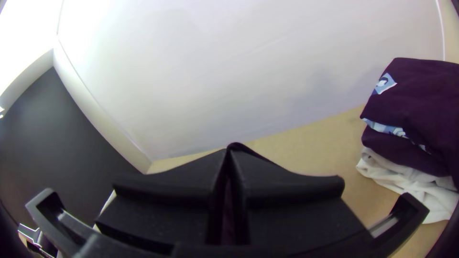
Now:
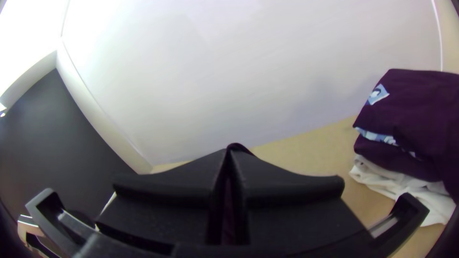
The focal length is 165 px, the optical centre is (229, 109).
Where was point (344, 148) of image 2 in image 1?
[349, 141]
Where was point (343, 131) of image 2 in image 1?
[348, 122]
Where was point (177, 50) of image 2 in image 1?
[173, 43]
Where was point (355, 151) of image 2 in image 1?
[363, 144]
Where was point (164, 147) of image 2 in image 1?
[164, 143]
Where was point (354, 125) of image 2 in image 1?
[361, 116]
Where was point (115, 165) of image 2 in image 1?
[116, 162]
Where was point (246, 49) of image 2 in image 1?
[245, 39]
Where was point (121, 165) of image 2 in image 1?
[122, 162]
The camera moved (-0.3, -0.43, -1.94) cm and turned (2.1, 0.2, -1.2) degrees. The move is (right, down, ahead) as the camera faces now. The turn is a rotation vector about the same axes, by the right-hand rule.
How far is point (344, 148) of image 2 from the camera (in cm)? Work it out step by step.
Same point in image 1: (349, 141)
Lens distortion: too large to triangulate
Depth ≈ 29.7 cm
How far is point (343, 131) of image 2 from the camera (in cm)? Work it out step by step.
Same point in image 1: (348, 122)
Lens distortion: too large to triangulate
Depth ≈ 33.6 cm
